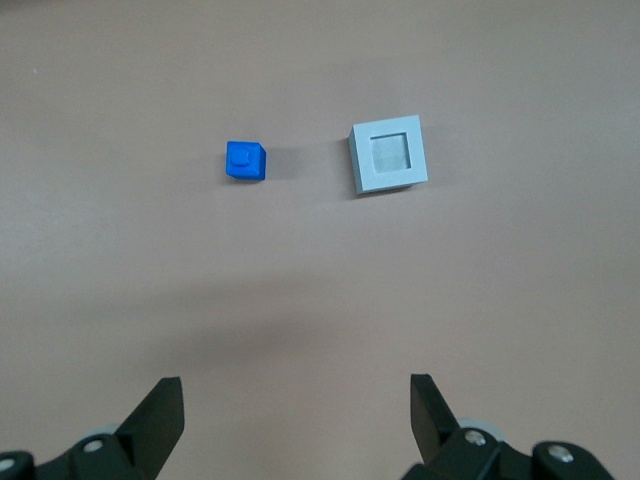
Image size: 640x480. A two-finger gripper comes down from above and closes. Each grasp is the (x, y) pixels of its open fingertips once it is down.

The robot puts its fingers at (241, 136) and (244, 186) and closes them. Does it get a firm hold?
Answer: Yes

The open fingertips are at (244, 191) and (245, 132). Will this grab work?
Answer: Yes

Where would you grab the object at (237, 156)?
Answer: [[222, 160], [270, 163]]

